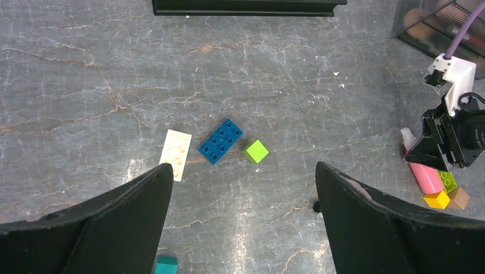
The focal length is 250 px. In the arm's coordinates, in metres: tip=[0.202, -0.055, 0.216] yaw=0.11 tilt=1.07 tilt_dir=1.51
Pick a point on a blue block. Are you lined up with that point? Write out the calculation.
Blue block: at (219, 142)
Where the gripper would land, going straight down: (202, 174)
Error right in the image: about 0.022 m
Error up in the image: about 0.046 m
Image right, in the arm's axes = (cos(yaw), sin(yaw)) = (cos(0.11), sin(0.11)) = (0.994, 0.110)
Image up, in the arm's axes = (-sin(yaw), cos(yaw)) = (-0.110, 0.994)
Move = error right * image right + error up * image up = 0.022 * (0.994, 0.110) + 0.046 * (-0.110, 0.994) = (0.017, 0.048) m
New position = tip + move = (0.202, -0.055) + (0.017, 0.048) = (0.219, -0.007) m
Distance to move = sqrt(0.017^2 + 0.048^2) = 0.051 m
Lined up (within 0.02 m)? 0.051 >= 0.02, so no
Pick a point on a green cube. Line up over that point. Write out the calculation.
Green cube: at (255, 151)
Where the gripper would land, going straight down: (202, 174)
Error right in the image: about 0.071 m
Error up in the image: about 0.031 m
Image right, in the arm's axes = (cos(yaw), sin(yaw)) = (cos(0.11), sin(0.11)) = (0.994, 0.110)
Image up, in the arm's axes = (-sin(yaw), cos(yaw)) = (-0.110, 0.994)
Move = error right * image right + error up * image up = 0.071 * (0.994, 0.110) + 0.031 * (-0.110, 0.994) = (0.067, 0.039) m
New position = tip + move = (0.202, -0.055) + (0.067, 0.039) = (0.269, -0.016) m
Distance to move = sqrt(0.067^2 + 0.039^2) = 0.078 m
Lined up before moving (within 0.02 m)? 0.078 >= 0.02, so no
